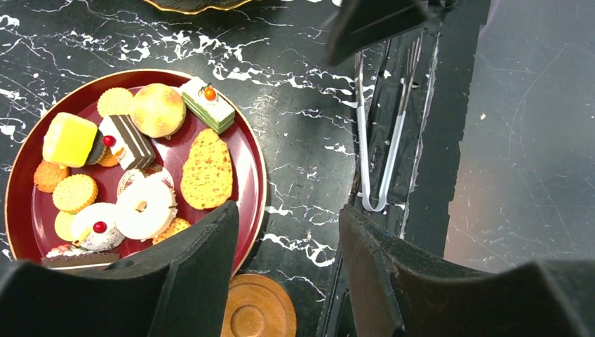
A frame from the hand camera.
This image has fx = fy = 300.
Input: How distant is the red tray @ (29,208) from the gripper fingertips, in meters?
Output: About 0.382m
